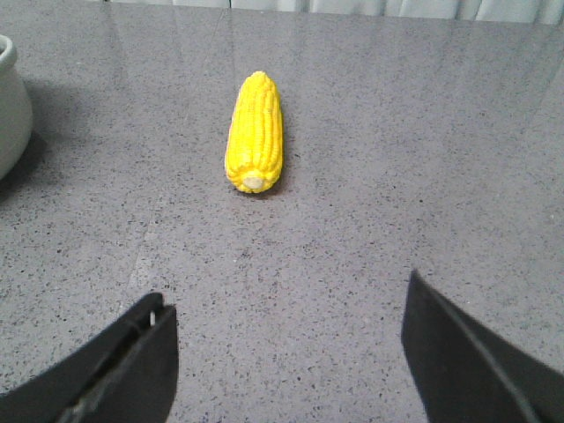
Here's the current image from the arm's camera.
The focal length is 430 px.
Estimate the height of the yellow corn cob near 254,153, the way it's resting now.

It stands 1.8 in high.

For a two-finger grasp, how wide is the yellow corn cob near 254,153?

Approximately 1.9 in.

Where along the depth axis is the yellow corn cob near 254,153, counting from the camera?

I'd say 14.6 in.

